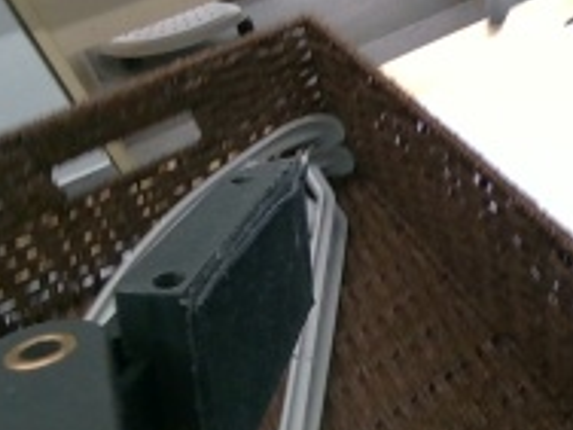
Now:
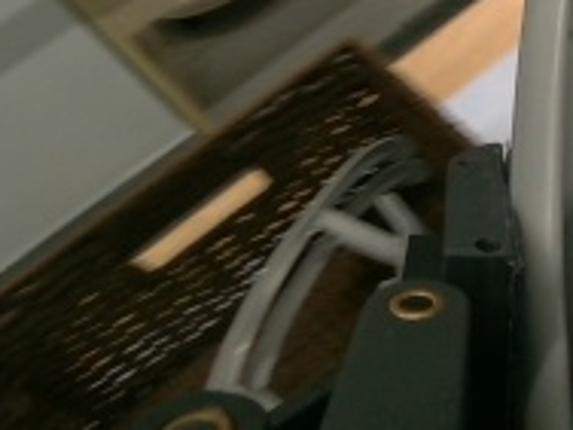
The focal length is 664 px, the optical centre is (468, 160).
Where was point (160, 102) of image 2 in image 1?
hidden
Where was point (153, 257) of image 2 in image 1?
[73, 182]
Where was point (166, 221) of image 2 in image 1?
[94, 145]
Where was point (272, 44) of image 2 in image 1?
hidden
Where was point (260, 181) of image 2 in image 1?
[192, 131]
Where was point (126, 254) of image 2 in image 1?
[44, 170]
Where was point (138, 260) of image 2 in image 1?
[57, 180]
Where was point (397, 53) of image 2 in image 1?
hidden
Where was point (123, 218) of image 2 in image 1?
[54, 130]
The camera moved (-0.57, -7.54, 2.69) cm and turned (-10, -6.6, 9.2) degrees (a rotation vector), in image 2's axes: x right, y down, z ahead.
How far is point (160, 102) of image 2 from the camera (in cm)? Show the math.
Match in image 1: hidden, so can't triangulate
Depth: about 139.5 cm
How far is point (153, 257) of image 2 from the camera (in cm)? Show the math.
Match in image 1: (73, 182)
Lens distortion: small
Without the rotation = (73, 182) rotated by (10, 6.6, -9.2) degrees = (169, 122)
Shift in y = 122 - 257 = -135 px
Pixels from centre = 122 - 160 = -38 px
Depth = (focal length * move down - pixels from centre * move ahead) / shift = (664 * (-7.54) - (-38) * 2.69) / (-135) = (-5006.56 - (-102.22)) / (-135) = -4904.34 / (-135) = 36.3 cm
